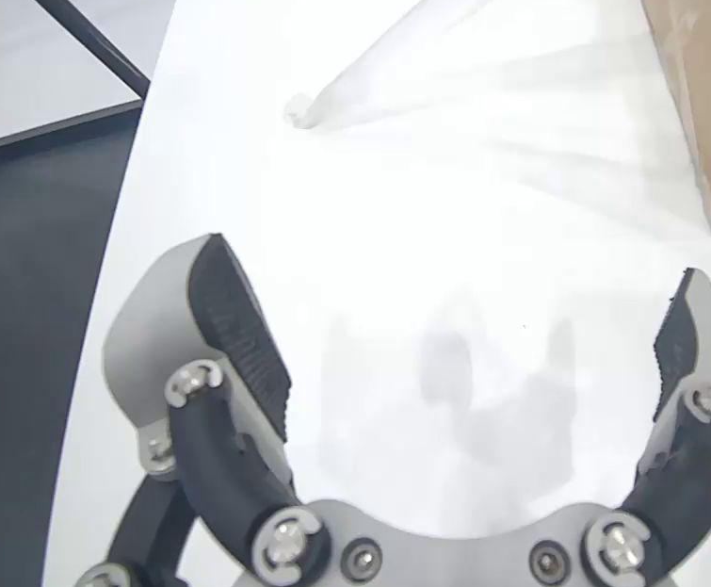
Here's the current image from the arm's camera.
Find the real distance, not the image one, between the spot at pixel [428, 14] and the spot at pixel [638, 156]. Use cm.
13.8
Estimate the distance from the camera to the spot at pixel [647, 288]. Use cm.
20.0
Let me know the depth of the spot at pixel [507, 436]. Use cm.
20.8
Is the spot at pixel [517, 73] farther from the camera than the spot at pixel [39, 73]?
No
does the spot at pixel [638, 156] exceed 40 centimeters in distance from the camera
No
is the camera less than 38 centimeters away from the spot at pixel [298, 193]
Yes
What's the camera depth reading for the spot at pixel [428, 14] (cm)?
21.4
